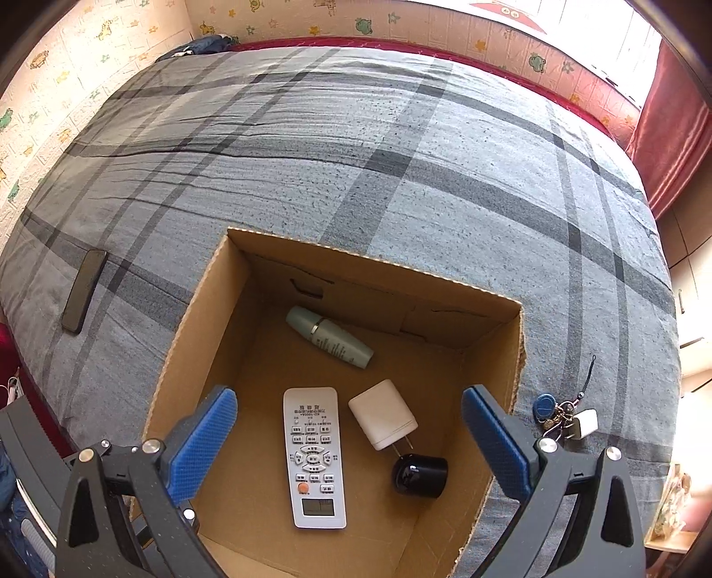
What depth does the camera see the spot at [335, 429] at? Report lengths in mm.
About 213 millimeters
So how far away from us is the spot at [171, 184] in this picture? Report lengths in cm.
About 36.7 centimeters
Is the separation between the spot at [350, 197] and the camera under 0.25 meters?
Nope
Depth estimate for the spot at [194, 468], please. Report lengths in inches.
About 2.7 inches
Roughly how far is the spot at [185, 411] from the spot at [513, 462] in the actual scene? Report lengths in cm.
About 20.0 centimeters
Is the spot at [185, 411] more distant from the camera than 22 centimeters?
Nope
